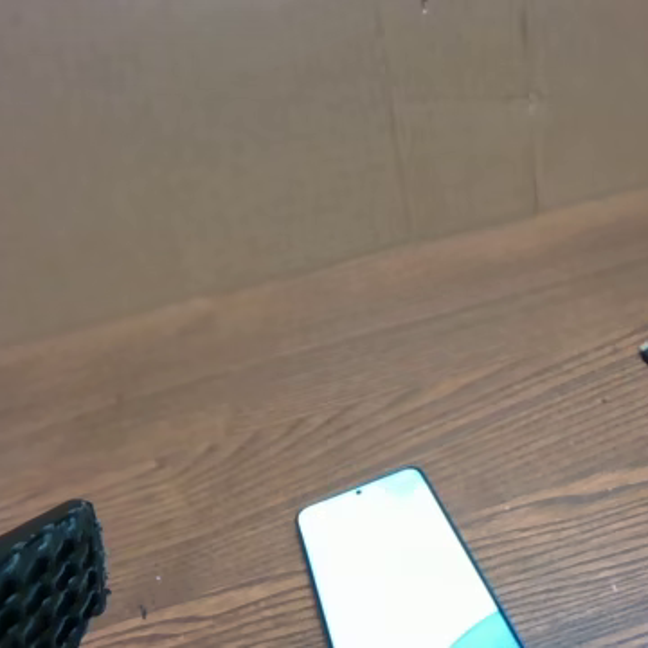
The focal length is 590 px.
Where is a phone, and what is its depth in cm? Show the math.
Location: (404, 591)
Endpoints: (322, 612), (468, 555)
Size in the image = √((468 - 322)² + (612 - 555)²) = 157 px
True size ≈ 7.2 cm
Depth = focal length · true size / size in the image = 590 · 7.2 / 157 = 27.1 cm
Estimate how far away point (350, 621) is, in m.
0.258
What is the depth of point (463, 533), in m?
0.299
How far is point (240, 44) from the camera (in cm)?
52.9
